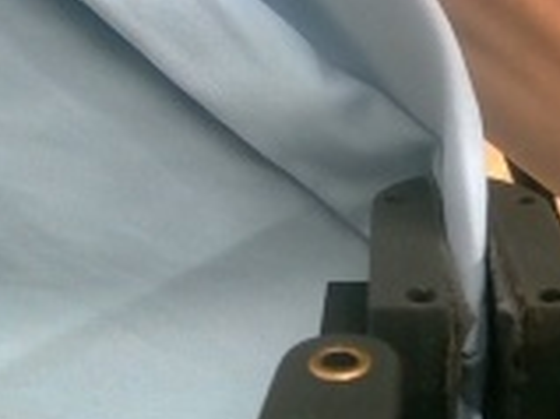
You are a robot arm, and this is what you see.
(1) How far into the scene is the surface at (551, 325), counting from the camera? Report lengths in millimeters.
Solution: Estimated at 76 mm.
(2) How far into the scene is the surface at (526, 308), counting from the camera? Report lengths in millimeters.
Solution: Estimated at 77 mm.
(3) How far into the scene is the surface at (385, 223), counting from the camera? Report lengths in millimeters.
Solution: Estimated at 101 mm.
(4) How far into the scene is the surface at (385, 332), counting from the camera? Report lengths in millimeters.
Solution: Estimated at 80 mm.
